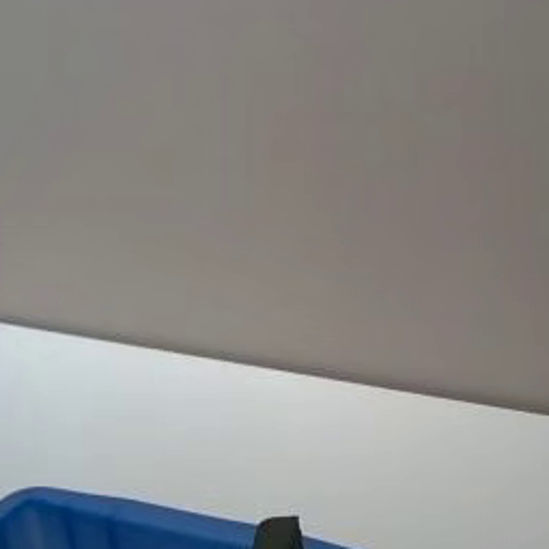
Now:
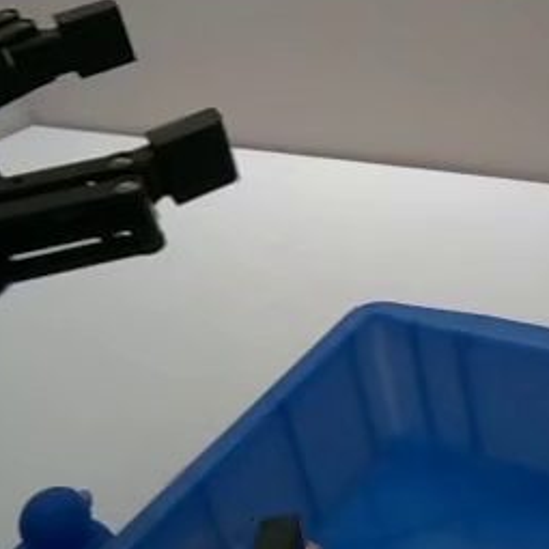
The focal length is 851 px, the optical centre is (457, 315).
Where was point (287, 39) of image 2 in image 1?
[6, 214]
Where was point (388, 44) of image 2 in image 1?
[106, 228]
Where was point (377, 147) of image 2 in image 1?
[92, 322]
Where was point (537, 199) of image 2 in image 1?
[240, 380]
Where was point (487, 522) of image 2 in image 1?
out of view
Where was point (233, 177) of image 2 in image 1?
out of view
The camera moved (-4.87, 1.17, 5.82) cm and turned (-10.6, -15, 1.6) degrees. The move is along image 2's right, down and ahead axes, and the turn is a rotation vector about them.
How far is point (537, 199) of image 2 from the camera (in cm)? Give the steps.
Match in image 1: (240, 380)
Lens distortion: small
Corrected for the turn = (240, 380) rotated by (10.6, 15, -1.6) degrees = (467, 224)
Disparity in x = 467 - 537 = -70 px
Pixels from centre = 467 - 457 = 10 px
Depth = (focal length * move right - pixels from centre * move ahead) / disparity = (851 * (-4.87) - 10 * 5.82) / (-70) = (-4144.37 - 58.2) / (-70) = -4202.57 / (-70) = 60.0 cm
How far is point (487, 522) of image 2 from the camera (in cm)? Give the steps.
Match in image 1: out of view, so can't triangulate
Estimated depth ≈ 35.2 cm
